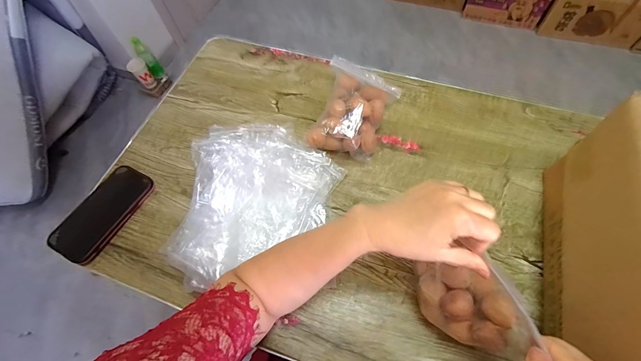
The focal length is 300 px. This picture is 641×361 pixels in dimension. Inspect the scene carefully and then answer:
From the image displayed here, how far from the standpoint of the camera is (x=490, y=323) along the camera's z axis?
326 mm

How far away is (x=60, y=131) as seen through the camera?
1.265m

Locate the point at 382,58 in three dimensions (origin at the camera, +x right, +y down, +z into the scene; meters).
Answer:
(0.308, -0.607, 1.496)

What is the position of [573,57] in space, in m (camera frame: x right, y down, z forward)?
(1.245, -0.602, 1.474)

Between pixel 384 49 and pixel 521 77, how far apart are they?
0.645 metres

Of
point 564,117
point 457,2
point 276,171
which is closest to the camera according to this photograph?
point 276,171

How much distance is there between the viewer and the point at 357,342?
403 mm

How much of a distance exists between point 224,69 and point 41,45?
0.890m

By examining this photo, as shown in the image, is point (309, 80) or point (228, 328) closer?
point (228, 328)

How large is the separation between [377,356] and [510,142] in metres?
0.416

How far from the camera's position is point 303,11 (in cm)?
166.2

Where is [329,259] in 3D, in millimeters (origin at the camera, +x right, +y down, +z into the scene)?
(10, 88, 337)

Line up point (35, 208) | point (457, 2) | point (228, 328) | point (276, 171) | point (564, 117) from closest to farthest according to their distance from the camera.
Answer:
point (228, 328) → point (276, 171) → point (564, 117) → point (35, 208) → point (457, 2)

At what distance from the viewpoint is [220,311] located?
0.306 metres

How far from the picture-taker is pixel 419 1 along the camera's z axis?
1645mm

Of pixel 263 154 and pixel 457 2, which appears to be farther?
pixel 457 2

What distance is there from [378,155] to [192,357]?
0.397 m

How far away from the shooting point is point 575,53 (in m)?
1.476

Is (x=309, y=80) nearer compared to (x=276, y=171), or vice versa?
(x=276, y=171)

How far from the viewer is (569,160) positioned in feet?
1.387

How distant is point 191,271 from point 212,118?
29.4cm

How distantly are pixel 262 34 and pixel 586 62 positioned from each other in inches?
65.45

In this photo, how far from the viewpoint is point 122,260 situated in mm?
460
